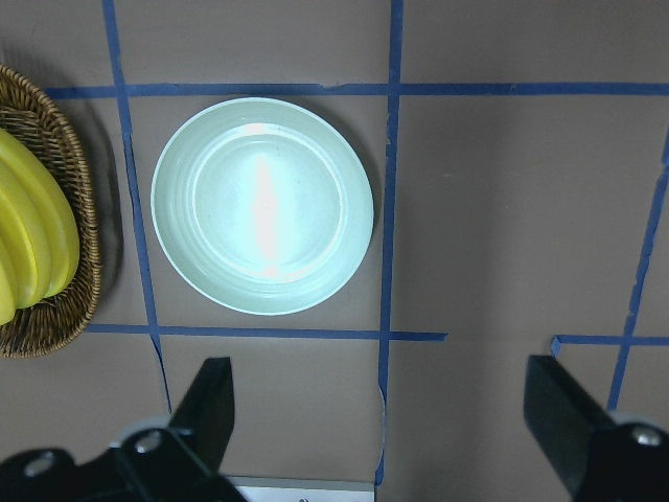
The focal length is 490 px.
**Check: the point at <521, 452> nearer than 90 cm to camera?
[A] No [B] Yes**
[B] Yes

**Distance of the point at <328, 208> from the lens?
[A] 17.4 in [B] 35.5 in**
[A] 17.4 in

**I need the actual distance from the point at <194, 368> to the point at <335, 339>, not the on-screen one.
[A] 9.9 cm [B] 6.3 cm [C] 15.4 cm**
[C] 15.4 cm

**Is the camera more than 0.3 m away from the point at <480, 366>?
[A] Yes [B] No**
[A] Yes

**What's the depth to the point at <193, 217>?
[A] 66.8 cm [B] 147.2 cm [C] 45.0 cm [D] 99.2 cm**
[C] 45.0 cm

